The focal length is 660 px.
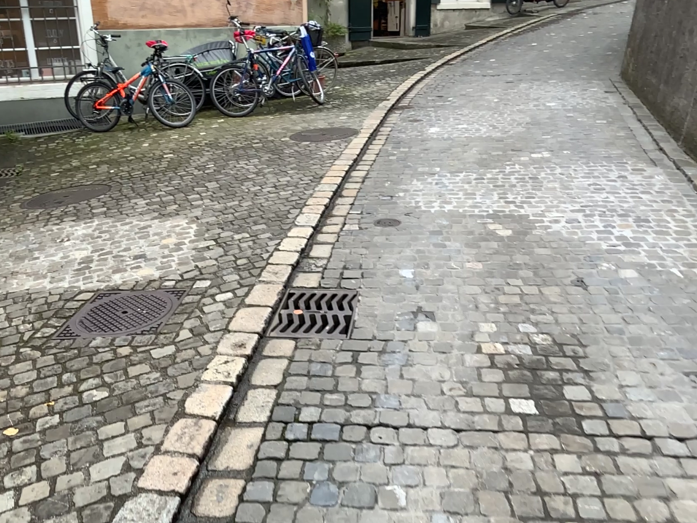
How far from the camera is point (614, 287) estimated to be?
131 inches

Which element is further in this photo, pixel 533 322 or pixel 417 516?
pixel 533 322

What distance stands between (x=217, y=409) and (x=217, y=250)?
5.43 feet

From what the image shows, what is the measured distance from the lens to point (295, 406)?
2456mm

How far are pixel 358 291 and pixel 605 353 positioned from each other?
1.20 meters

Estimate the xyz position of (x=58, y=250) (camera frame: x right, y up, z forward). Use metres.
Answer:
(-1.86, 0.07, 4.19)

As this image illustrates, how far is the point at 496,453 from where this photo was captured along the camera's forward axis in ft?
7.24

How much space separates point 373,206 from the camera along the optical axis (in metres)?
4.58

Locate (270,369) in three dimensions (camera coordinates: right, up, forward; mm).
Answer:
(-318, -440, 2704)

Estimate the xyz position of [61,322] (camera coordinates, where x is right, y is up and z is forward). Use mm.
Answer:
(-1392, -294, 3166)

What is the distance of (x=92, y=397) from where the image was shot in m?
2.51

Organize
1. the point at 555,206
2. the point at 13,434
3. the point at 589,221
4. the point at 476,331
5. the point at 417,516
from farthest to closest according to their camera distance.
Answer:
the point at 555,206
the point at 589,221
the point at 476,331
the point at 13,434
the point at 417,516

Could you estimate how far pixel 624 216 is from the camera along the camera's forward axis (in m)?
4.29

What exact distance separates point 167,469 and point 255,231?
2.25 meters

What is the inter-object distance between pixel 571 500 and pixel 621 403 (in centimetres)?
59

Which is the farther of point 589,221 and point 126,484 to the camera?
point 589,221

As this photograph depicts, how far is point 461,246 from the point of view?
12.8 feet

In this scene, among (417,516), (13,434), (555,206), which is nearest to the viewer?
(417,516)

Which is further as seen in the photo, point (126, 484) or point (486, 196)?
point (486, 196)

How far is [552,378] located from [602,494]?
636 mm

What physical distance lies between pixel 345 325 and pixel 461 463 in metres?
1.03

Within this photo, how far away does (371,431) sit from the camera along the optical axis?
2319mm

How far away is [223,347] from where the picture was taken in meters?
2.79
